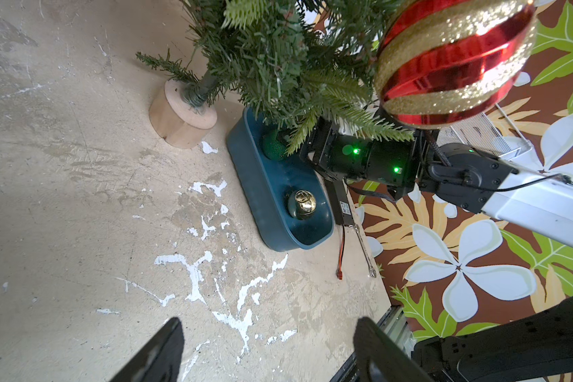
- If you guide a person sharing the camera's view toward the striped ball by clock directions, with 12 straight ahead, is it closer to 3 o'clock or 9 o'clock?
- 3 o'clock
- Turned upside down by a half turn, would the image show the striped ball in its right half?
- no
